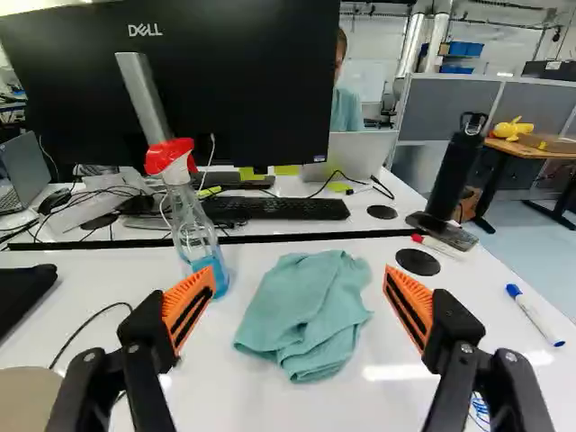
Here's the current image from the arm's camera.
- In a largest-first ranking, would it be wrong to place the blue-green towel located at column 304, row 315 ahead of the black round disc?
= no
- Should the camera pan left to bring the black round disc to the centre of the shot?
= no
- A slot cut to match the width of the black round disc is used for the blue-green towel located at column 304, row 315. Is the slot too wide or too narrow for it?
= too narrow
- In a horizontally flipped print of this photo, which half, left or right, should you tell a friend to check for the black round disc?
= left
